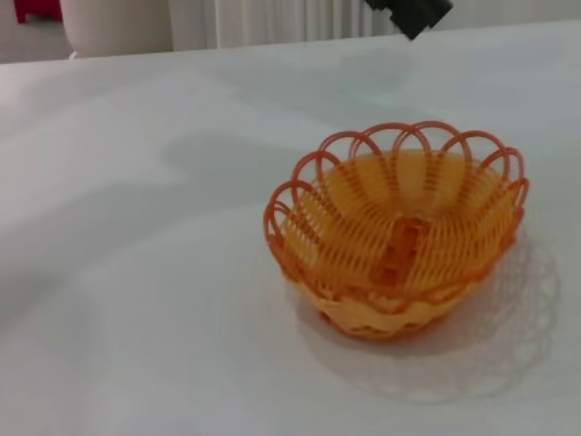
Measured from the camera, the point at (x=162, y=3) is 2.110 m away.
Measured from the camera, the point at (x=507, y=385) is 0.361 m away.
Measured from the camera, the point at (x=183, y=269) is 0.443 m away.
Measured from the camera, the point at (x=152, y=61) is 0.714 m away.
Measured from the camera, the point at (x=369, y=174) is 0.465 m away.
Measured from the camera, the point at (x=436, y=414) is 0.346 m away.
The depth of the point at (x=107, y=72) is 0.693 m.
